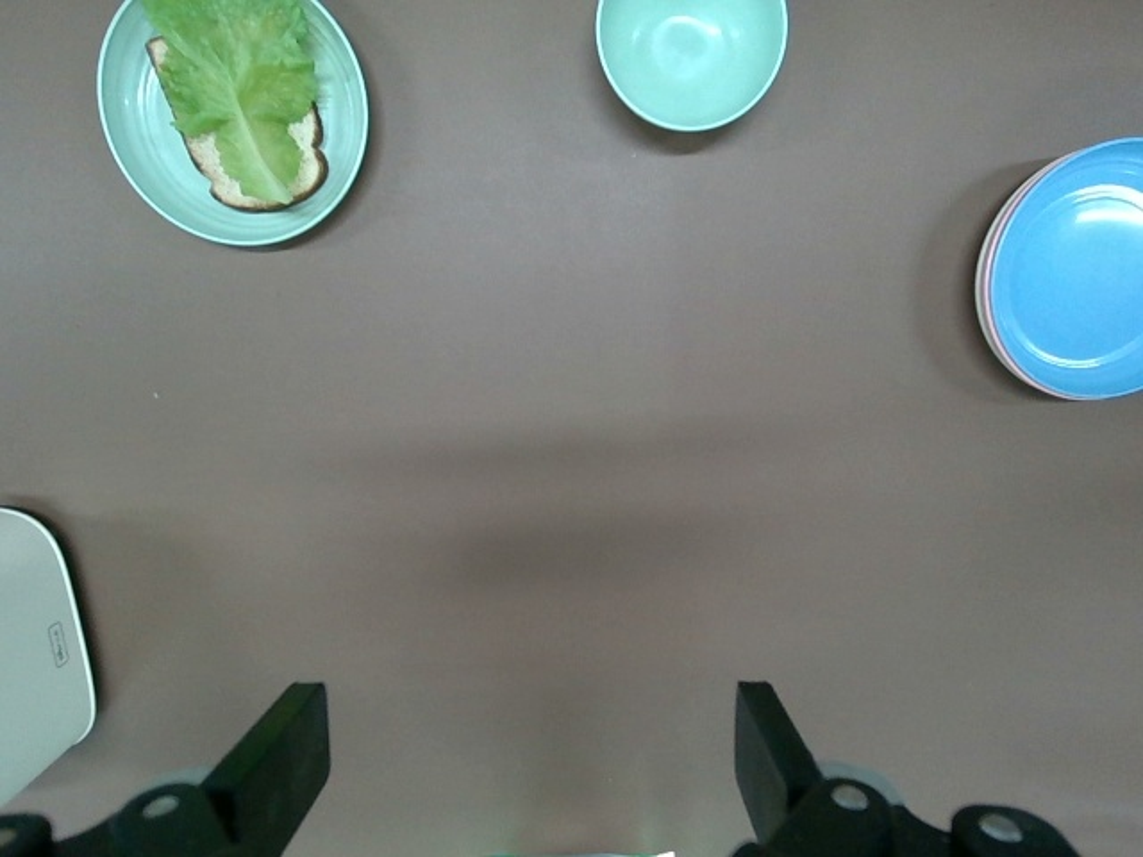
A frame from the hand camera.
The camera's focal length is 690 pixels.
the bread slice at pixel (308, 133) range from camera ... 52.6cm
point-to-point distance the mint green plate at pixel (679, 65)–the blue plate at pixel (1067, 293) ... 36.8cm
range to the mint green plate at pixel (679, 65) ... 52.4cm
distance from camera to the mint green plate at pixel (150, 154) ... 52.8cm
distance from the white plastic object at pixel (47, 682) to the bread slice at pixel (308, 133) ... 49.7cm
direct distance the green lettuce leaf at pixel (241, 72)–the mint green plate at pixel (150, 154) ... 10.3cm
